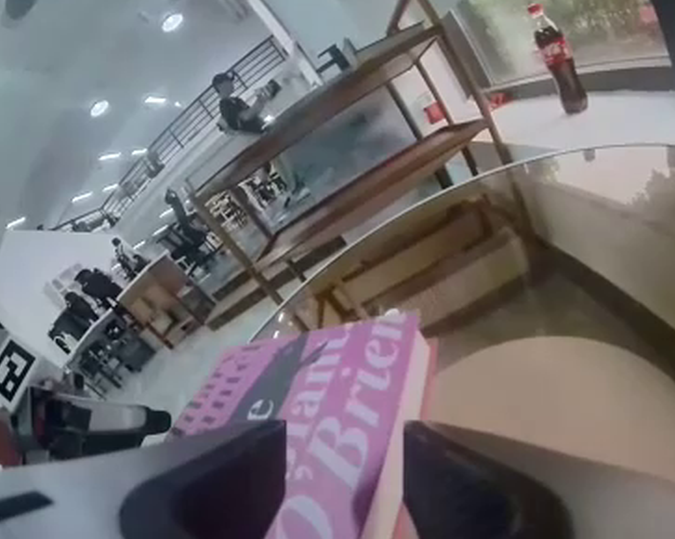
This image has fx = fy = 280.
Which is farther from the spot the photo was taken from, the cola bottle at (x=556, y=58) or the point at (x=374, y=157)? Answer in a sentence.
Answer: For the cola bottle at (x=556, y=58) versus the point at (x=374, y=157), the deeper object is the point at (x=374, y=157).
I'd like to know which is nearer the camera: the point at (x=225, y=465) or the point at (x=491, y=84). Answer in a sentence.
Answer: Depth-wise, of the point at (x=225, y=465) and the point at (x=491, y=84), the nearer is the point at (x=225, y=465).
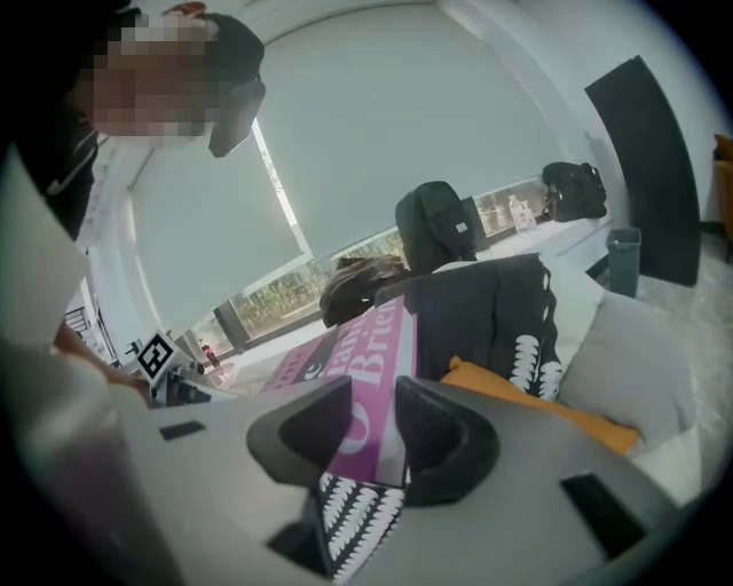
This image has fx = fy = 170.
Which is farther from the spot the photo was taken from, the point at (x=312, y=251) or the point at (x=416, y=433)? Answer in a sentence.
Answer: For the point at (x=312, y=251) versus the point at (x=416, y=433), the deeper object is the point at (x=312, y=251).
